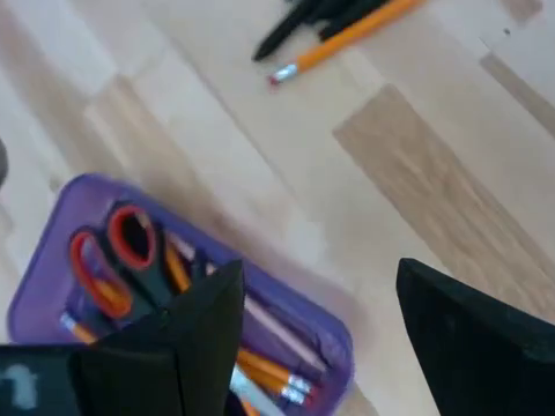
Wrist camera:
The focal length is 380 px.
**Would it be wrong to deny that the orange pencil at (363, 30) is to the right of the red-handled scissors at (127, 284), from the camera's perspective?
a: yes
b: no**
a

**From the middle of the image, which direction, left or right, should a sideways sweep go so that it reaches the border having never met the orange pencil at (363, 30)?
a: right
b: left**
b

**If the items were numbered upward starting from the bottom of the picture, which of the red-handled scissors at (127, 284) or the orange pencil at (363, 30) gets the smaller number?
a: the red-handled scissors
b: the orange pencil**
a

